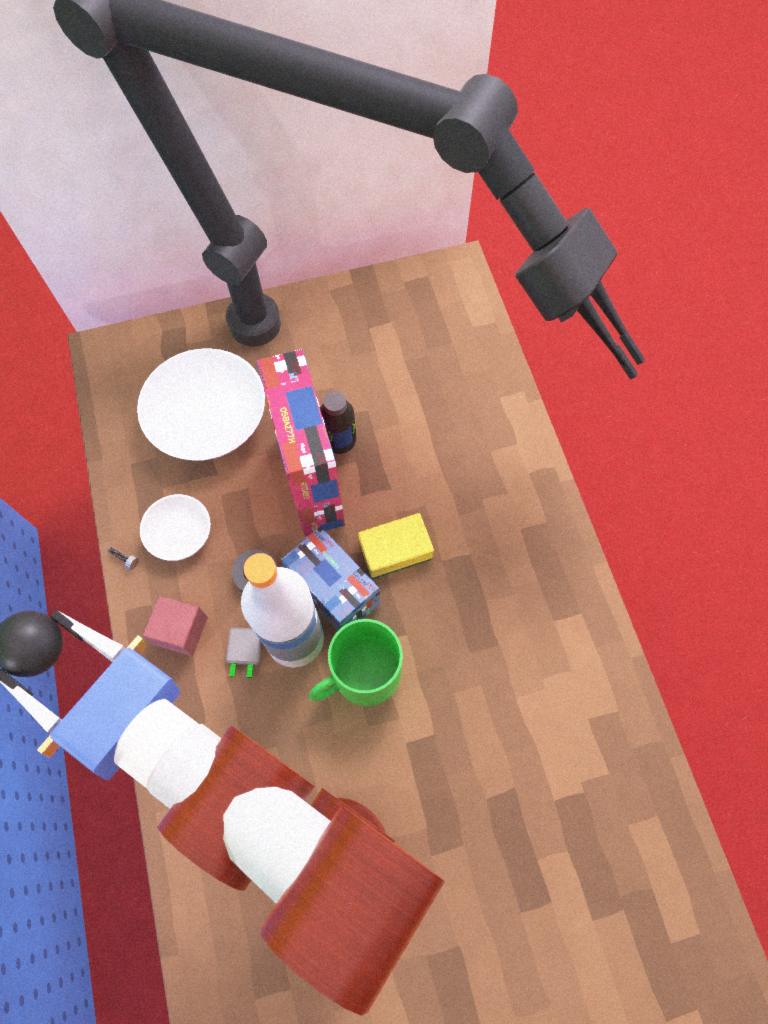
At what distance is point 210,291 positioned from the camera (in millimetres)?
1326

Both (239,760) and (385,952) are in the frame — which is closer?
(385,952)

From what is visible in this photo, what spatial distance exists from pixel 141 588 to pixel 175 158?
1.772ft

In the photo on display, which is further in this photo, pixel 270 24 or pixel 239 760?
pixel 270 24

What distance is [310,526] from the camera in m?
1.06

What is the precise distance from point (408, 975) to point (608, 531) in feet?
3.69

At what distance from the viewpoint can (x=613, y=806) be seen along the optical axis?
0.95 meters

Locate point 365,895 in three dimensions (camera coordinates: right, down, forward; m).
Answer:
(-0.013, 0.262, 0.538)

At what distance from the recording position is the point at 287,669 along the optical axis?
102.0 centimetres

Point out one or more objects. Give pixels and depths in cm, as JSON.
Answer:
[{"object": "bottle", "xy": [281, 612], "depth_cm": 82.5}, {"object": "block", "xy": [175, 626], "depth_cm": 98.6}]

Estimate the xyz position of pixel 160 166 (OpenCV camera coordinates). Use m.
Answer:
(-0.304, -0.470, 1.072)

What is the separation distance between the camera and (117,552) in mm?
1068

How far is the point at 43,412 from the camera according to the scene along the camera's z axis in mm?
1912

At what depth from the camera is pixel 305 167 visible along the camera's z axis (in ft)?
3.74

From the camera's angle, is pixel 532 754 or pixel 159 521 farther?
pixel 159 521

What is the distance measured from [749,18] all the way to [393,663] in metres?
2.45

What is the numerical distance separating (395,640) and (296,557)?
0.548ft

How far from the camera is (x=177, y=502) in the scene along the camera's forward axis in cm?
108.9
